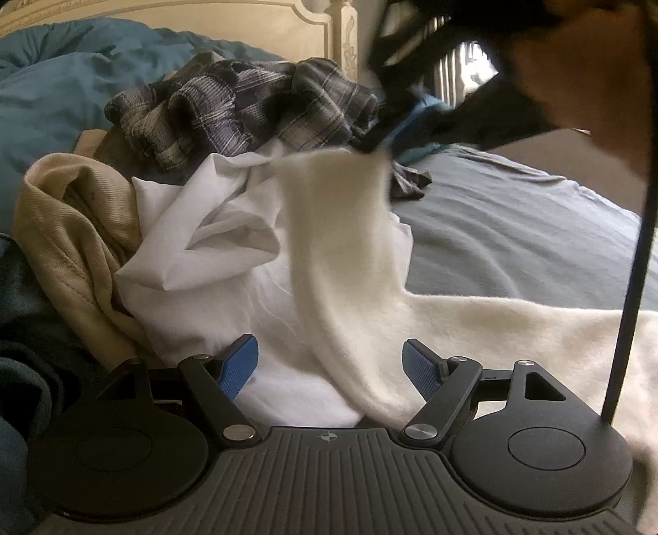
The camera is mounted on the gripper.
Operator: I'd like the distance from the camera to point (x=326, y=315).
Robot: Around 0.181m.
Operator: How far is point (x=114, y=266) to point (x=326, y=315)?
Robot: Around 0.119m.
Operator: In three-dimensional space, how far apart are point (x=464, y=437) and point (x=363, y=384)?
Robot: Around 0.122m.
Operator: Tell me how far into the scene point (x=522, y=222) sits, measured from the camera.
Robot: Around 0.411m.
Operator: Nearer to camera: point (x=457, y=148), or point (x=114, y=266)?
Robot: Point (x=114, y=266).
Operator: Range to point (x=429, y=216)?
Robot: Around 0.409m.
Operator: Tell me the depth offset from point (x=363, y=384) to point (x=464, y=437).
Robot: Around -0.118m.
